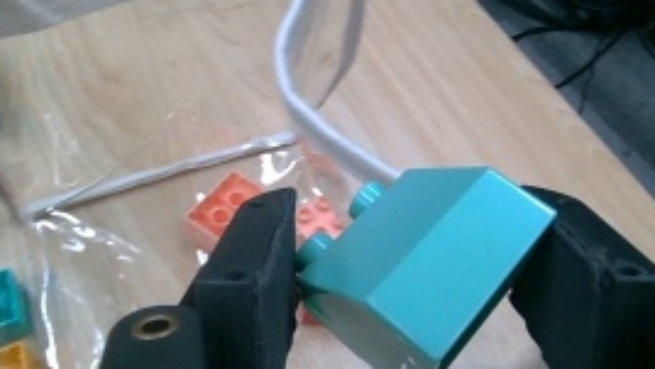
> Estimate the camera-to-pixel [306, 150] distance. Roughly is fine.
about 383 mm
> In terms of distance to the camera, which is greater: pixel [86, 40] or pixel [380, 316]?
pixel [86, 40]
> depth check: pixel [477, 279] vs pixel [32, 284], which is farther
pixel [32, 284]
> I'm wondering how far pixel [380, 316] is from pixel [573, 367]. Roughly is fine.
about 29 mm
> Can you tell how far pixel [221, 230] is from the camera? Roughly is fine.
about 317 mm
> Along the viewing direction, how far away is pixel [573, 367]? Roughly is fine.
about 75 mm
